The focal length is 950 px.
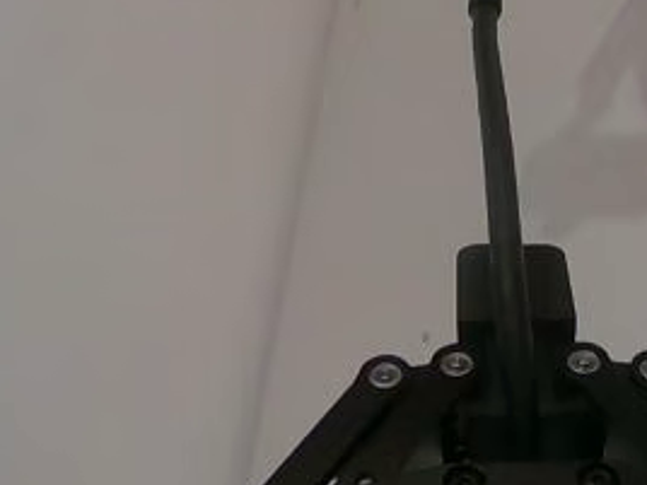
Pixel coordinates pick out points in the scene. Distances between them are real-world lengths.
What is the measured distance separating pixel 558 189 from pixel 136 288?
337 millimetres

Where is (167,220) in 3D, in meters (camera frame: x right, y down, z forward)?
(-0.100, -0.016, 0.648)

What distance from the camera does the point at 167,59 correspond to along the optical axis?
0.67 meters

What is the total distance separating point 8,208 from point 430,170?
26.8 cm

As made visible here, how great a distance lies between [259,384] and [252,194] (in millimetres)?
131

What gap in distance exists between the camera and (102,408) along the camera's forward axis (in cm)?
59.4

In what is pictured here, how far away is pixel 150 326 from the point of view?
0.62 metres

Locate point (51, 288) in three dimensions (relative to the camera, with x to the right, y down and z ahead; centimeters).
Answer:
(-15.8, 2.5, 59.8)

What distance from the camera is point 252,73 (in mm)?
699

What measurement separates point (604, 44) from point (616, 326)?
0.421ft

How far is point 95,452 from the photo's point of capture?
0.59 m

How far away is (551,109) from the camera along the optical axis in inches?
15.25

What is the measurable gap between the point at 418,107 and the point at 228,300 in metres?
0.22

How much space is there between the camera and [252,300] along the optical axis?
2.179 feet

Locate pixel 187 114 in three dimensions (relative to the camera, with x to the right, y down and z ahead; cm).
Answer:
(-9.2, -8.9, 67.0)

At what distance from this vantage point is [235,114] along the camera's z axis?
2.256 feet

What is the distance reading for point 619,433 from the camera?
0.14 meters
